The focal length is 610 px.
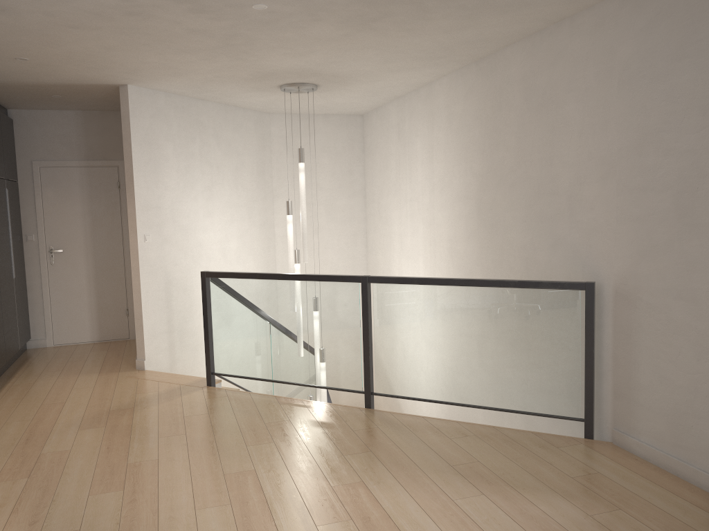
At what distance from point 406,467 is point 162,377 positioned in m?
2.95

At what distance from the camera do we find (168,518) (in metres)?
3.05

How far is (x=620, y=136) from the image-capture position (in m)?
3.62

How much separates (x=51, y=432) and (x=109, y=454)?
72cm

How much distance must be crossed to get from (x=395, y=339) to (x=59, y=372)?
3516 millimetres

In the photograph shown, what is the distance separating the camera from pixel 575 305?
3870 mm

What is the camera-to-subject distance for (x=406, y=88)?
6257 millimetres

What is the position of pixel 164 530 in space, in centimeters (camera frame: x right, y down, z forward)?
(-91, 127, 293)

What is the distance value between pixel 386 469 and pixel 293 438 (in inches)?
30.8

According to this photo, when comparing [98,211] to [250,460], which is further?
[98,211]

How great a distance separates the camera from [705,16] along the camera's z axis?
9.91 feet

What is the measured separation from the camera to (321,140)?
25.9 feet

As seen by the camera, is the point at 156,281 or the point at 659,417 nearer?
the point at 659,417

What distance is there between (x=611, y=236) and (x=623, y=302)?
407 millimetres

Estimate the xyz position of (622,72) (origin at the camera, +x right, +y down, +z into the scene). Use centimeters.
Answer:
(156, -112, 357)

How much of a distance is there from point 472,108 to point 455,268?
1464 millimetres

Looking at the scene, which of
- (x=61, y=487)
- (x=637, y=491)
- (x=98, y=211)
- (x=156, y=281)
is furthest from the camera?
(x=98, y=211)

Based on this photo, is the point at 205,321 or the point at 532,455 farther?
the point at 205,321

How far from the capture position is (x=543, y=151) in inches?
171

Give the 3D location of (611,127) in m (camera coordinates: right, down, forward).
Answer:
(1.54, -0.83, 3.68)

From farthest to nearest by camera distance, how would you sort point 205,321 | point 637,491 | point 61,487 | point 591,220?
1. point 205,321
2. point 591,220
3. point 61,487
4. point 637,491

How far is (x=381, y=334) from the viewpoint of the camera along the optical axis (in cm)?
452

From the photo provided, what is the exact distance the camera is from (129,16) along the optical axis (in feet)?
12.2
